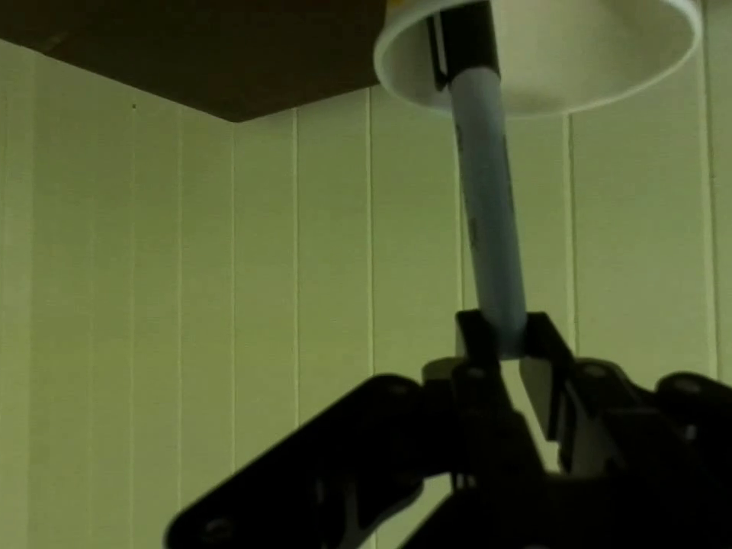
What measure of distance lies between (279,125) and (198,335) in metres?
0.235

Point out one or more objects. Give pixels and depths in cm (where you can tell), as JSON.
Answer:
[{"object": "marker", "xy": [488, 191], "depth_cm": 14.0}, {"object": "white cup", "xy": [602, 54]}]

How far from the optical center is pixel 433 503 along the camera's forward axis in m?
0.434

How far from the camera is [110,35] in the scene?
374mm

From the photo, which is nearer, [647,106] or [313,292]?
[647,106]

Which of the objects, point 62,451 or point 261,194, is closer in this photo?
point 261,194

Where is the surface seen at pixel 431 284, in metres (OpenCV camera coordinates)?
(0.052, 0.008, 0.438)

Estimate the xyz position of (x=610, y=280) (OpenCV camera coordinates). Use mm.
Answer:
(162, 4, 359)

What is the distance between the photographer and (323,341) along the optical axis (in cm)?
50.1

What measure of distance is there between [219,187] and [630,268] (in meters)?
0.408

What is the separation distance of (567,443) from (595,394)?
0.73 inches

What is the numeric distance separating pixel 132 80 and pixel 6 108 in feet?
1.615

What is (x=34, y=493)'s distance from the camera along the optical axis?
790mm

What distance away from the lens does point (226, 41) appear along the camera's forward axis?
382 mm

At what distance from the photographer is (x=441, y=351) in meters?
0.432

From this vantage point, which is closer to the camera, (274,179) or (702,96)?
(702,96)

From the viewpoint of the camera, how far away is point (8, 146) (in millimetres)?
809

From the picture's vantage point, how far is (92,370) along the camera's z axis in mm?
717
